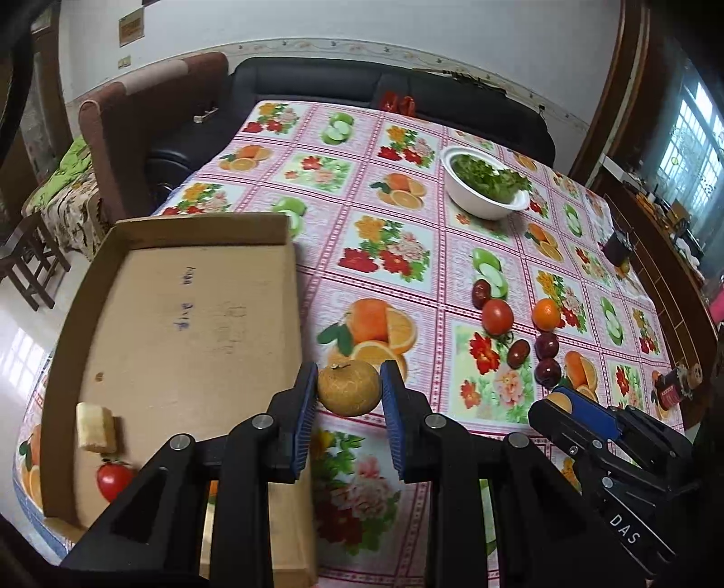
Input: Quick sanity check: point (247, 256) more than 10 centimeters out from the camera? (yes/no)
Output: Yes
